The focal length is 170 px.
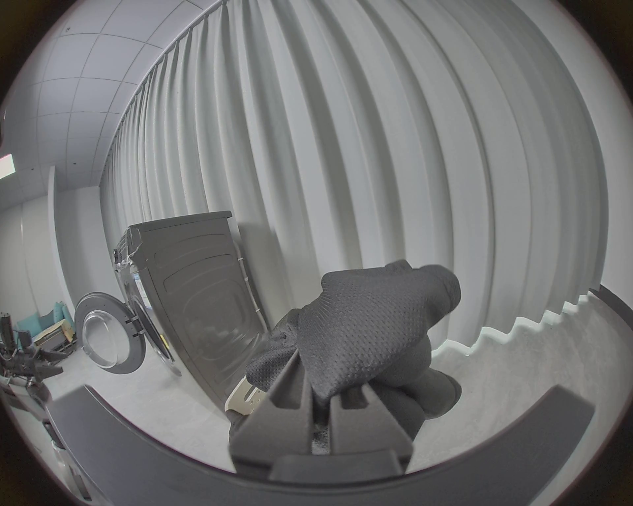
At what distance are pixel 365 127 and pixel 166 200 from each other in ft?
4.660

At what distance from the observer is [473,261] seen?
0.560 metres

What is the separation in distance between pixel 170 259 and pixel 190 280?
0.317 feet

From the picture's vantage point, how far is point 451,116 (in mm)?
425

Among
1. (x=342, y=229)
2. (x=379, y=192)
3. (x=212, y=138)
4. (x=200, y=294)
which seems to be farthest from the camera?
(x=212, y=138)

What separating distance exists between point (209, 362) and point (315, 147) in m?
0.902

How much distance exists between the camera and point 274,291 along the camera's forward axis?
0.907m

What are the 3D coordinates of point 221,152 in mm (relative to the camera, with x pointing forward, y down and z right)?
(829, -584, -563)

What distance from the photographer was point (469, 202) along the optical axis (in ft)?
1.671

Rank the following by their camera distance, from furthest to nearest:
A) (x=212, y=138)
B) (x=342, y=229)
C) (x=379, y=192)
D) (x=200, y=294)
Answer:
(x=212, y=138) > (x=342, y=229) > (x=379, y=192) > (x=200, y=294)

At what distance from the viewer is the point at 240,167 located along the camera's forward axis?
0.776 metres

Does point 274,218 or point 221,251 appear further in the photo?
point 274,218

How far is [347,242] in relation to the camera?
0.714 metres

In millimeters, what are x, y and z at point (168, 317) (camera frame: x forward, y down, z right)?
(397, 198, -453)

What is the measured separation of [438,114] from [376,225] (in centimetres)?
51.4

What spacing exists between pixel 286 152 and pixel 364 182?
1.301ft

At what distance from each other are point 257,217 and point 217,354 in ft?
2.122

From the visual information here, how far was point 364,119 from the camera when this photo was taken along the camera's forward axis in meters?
0.545

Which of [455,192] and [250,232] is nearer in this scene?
[455,192]

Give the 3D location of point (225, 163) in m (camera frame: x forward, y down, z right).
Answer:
(0.756, -0.454, -0.473)

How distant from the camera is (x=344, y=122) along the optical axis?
58.1 cm

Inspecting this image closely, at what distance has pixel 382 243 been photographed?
0.639 metres

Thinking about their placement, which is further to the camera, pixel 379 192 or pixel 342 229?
pixel 342 229
